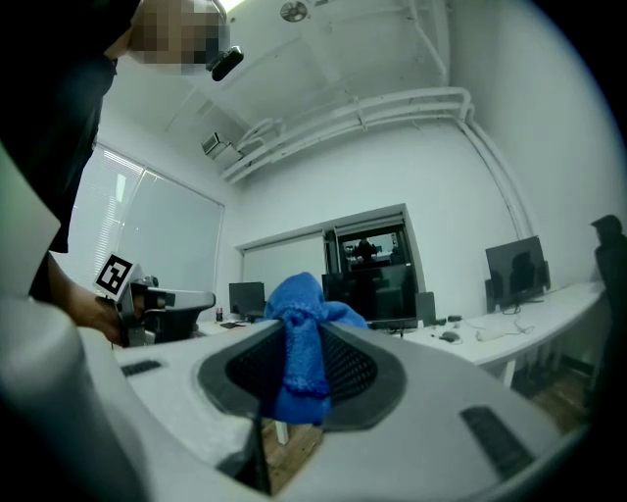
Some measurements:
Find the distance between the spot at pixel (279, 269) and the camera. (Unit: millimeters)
1755 mm
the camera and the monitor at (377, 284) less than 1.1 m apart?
yep
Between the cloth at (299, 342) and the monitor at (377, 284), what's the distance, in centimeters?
93.9 cm
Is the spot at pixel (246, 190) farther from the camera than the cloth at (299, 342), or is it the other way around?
the spot at pixel (246, 190)
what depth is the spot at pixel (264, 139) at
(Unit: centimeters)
157.7 cm
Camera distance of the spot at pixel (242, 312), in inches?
59.2 in
